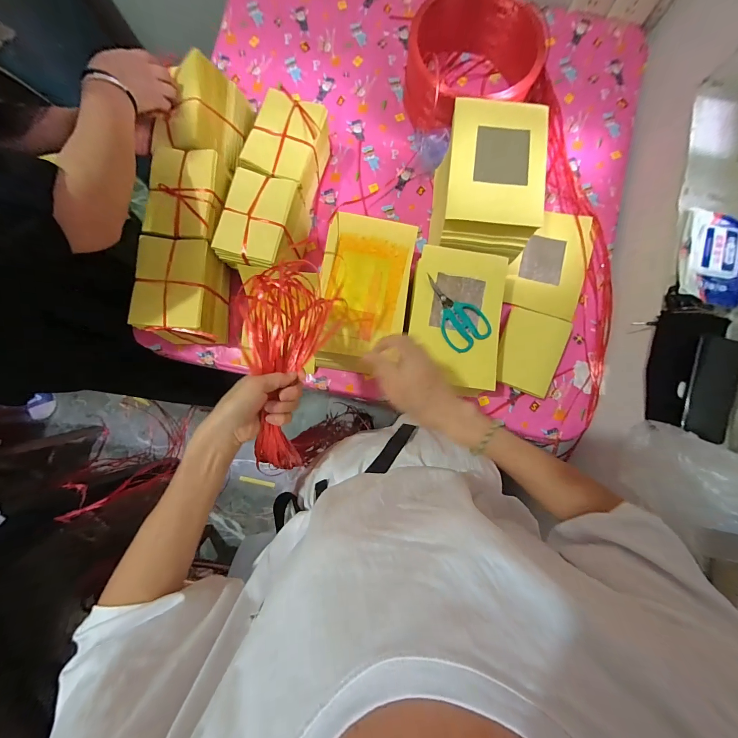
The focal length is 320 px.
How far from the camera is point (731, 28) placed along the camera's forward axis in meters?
0.559

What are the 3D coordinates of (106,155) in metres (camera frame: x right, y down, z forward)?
(-0.354, -0.288, 0.431)

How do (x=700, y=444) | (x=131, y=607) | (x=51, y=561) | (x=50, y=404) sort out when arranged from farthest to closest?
(x=50, y=404)
(x=51, y=561)
(x=700, y=444)
(x=131, y=607)

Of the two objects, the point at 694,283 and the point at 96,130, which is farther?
the point at 694,283

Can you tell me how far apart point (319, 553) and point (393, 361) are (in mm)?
231

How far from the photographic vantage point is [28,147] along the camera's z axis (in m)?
0.508

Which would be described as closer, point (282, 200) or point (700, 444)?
point (700, 444)

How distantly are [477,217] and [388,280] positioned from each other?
18.1cm

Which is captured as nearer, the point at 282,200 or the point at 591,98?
the point at 282,200

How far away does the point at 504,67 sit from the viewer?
0.731 metres

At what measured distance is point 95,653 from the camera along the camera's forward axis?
0.277 metres

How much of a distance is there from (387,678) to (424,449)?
342mm

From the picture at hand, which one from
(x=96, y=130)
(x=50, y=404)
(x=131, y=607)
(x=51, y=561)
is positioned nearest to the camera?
(x=131, y=607)

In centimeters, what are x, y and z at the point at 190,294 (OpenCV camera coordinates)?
(-31.5, -13.2, 56.5)

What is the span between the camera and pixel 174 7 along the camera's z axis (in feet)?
2.997

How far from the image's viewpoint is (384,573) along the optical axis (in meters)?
0.218

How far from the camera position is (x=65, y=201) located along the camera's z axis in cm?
38.3

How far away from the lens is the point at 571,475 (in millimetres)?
363

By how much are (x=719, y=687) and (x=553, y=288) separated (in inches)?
25.80

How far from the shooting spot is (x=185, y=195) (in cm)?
56.9

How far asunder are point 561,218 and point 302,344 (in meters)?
0.649

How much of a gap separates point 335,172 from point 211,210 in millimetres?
300

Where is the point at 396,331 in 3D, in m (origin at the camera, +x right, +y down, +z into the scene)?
(0.048, -0.066, 0.560)
